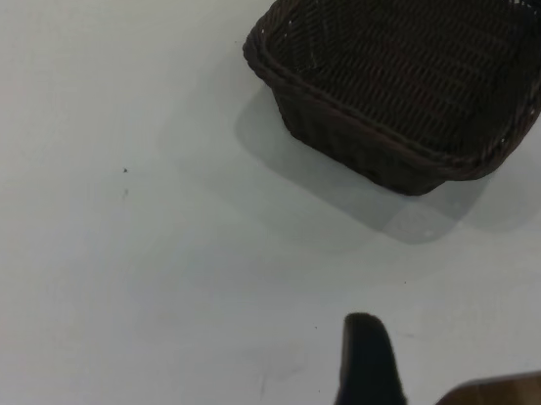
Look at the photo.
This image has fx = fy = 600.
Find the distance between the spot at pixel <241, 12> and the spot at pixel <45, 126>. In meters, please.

0.214

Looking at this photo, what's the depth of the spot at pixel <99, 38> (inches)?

22.6

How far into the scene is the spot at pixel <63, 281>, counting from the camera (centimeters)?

45.4

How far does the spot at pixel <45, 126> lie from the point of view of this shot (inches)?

20.7

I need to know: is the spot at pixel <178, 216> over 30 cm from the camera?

Yes

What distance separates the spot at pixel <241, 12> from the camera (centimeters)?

58.8

